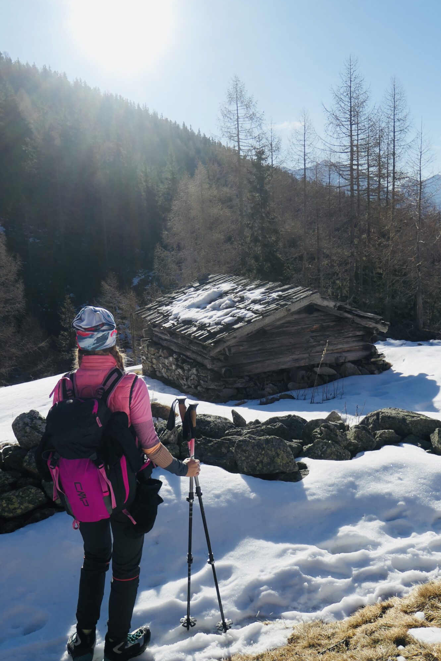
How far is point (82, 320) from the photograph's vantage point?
2.92 meters

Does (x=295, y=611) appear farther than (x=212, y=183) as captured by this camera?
No

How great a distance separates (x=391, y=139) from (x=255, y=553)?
32.3 m

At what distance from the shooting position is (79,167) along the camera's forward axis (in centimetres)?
5966

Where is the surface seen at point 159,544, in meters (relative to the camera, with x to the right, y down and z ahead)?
(-0.57, 2.01, 4.26)

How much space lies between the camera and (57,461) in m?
2.83

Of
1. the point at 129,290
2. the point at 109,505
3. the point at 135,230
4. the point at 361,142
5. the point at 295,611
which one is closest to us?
the point at 109,505

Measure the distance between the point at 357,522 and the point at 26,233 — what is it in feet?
175

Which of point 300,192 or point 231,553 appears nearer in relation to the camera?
point 231,553

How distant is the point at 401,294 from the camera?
1090 inches

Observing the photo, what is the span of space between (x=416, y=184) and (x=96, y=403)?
2705 cm

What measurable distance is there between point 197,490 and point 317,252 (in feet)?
98.4

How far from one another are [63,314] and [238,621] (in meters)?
35.9

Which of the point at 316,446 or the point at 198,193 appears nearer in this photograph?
the point at 316,446

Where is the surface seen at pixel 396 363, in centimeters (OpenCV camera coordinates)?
(541, 103, 1449)

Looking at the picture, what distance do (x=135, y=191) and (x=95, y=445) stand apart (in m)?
64.7

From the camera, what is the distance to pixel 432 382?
11.3 meters

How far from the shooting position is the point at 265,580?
3.79 m

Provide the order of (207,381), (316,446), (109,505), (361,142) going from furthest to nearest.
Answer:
(361,142), (207,381), (316,446), (109,505)

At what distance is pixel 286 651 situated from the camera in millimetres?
3019

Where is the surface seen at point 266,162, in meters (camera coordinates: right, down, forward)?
(3.23, -12.00, 33.72)

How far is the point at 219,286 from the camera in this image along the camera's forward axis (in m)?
15.3

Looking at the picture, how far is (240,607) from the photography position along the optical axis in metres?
3.55
